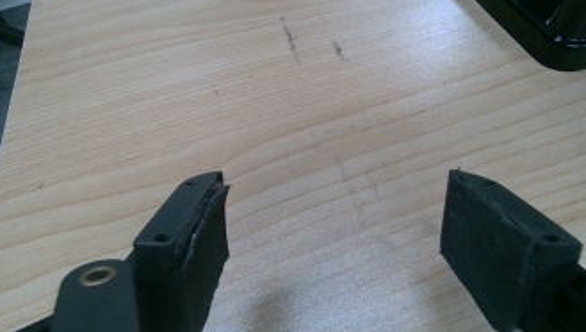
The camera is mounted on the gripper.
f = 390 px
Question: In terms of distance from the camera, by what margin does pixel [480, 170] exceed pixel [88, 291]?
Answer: 3.4 inches

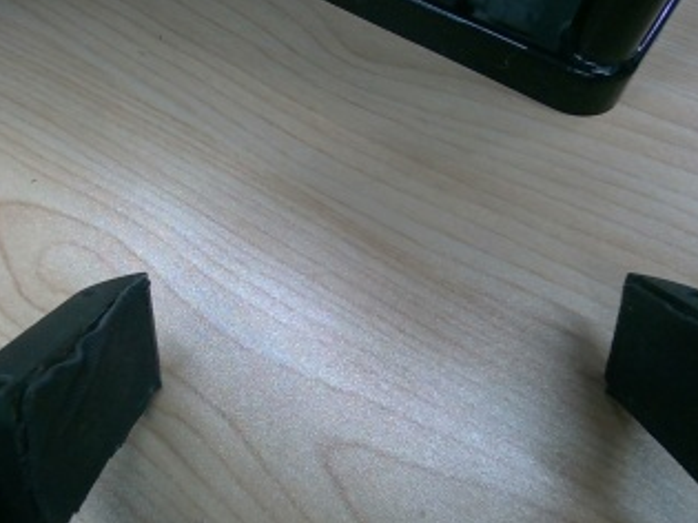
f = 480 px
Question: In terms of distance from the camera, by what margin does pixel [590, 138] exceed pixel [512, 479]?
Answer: 1.5 inches

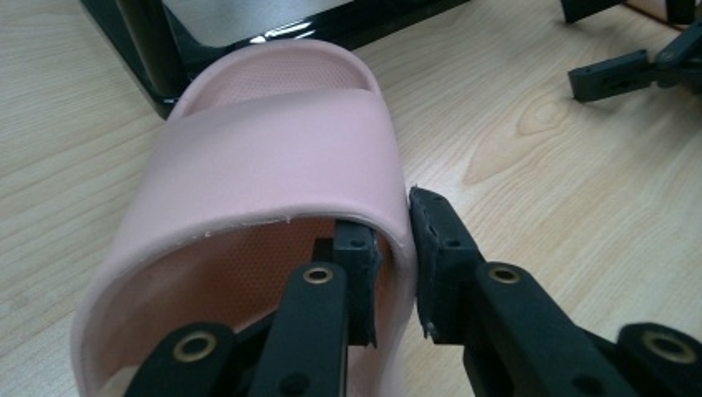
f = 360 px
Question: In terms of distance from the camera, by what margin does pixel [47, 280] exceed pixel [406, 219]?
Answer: 1.9 inches

